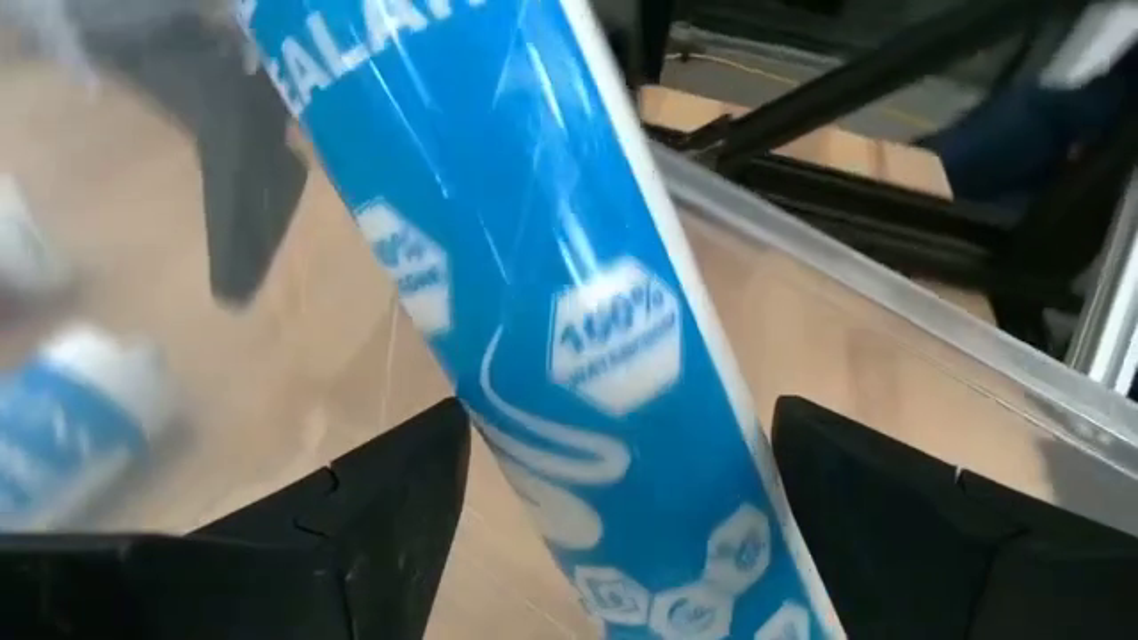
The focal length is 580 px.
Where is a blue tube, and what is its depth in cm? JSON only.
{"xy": [456, 98], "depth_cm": 7.5}
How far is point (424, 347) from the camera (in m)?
0.28
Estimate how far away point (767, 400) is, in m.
0.29
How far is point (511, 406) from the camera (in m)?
0.09
